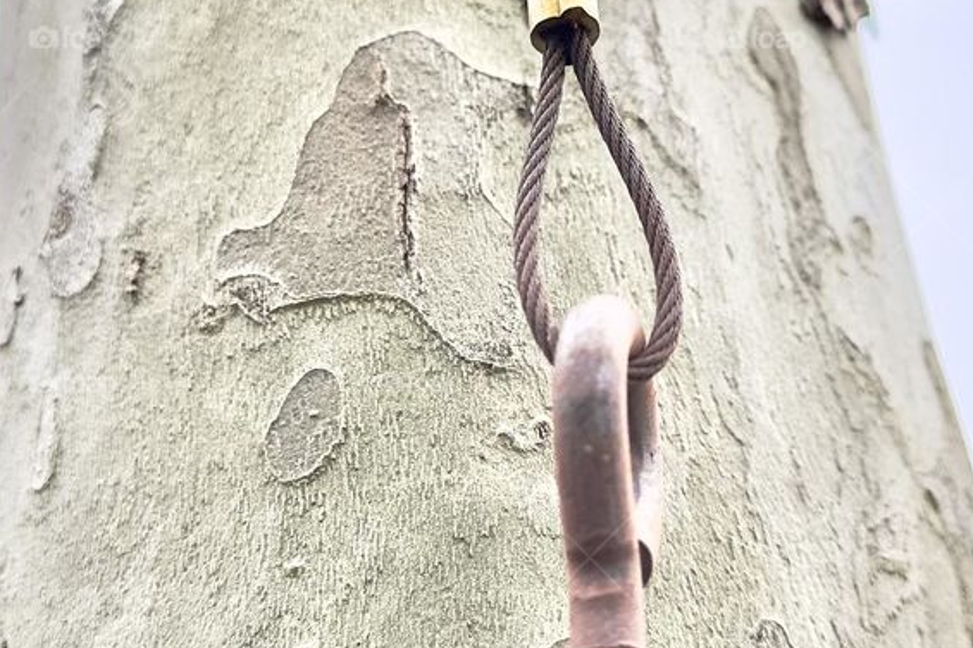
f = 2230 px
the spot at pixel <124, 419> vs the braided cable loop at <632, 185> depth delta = 0.049 m.
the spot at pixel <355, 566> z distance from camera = 0.311 m.
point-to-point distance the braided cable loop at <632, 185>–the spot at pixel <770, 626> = 0.072 m.
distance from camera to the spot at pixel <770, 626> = 0.320 m.
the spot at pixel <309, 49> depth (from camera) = 0.356 m.
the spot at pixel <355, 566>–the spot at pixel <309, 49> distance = 0.090 m.
